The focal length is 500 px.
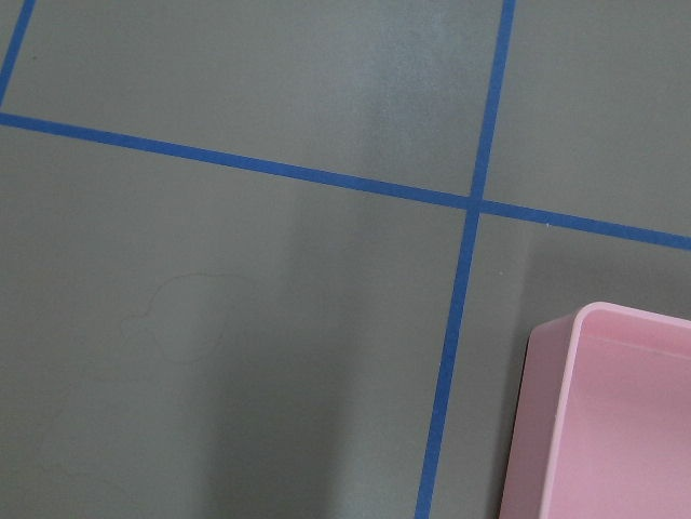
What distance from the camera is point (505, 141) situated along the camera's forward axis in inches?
15.50

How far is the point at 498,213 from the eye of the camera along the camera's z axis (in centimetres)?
38.5

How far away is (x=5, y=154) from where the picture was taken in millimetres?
409

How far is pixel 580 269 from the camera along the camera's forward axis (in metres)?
0.38

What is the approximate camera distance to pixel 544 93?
398 millimetres

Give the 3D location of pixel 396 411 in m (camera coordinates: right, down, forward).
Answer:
(0.037, 0.112, 0.366)

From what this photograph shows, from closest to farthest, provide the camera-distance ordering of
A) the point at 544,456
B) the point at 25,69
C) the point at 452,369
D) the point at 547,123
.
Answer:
the point at 544,456, the point at 452,369, the point at 547,123, the point at 25,69

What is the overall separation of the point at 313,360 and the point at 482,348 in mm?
126

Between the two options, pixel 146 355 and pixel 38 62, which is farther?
pixel 38 62

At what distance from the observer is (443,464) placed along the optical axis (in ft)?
1.18

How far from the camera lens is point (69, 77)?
0.42 m

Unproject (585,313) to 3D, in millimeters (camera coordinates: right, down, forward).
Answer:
(129, 30, 270)

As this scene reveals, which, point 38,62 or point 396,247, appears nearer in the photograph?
point 396,247

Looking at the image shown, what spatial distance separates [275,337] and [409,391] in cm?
10.8

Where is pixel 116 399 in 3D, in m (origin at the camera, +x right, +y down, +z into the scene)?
(-0.174, 0.106, 0.375)

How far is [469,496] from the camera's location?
0.35m

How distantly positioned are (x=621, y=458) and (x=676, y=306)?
11.9 cm

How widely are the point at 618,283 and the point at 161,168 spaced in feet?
1.20

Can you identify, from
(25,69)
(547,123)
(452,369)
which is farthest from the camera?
(25,69)

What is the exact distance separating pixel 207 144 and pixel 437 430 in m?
0.28

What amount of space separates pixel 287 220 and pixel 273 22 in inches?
6.68

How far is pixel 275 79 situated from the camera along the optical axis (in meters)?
0.41

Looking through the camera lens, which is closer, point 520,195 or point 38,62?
point 520,195
